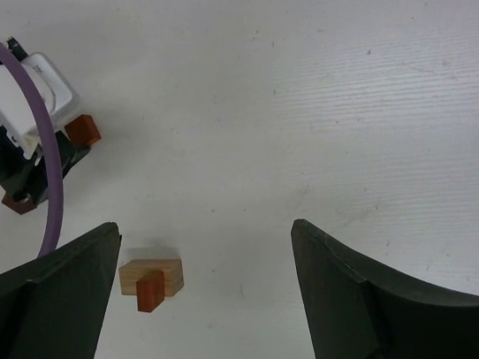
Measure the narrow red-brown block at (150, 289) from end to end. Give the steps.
Actual size ≈ 3.6 cm
Edges: (150, 271), (150, 311)
Size in pixels = 311 - 271 = 40 px
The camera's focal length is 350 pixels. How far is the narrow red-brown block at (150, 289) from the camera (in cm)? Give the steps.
Distance from the camera = focal length * actual size / size in pixels = 350 * 3.6 / 40 = 31.5 cm
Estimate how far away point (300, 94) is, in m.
0.321
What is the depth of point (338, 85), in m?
0.311
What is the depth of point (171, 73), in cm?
35.6
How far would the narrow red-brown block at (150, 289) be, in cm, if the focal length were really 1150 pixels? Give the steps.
Distance from the camera = focal length * actual size / size in pixels = 1150 * 3.6 / 40 = 103.5 cm
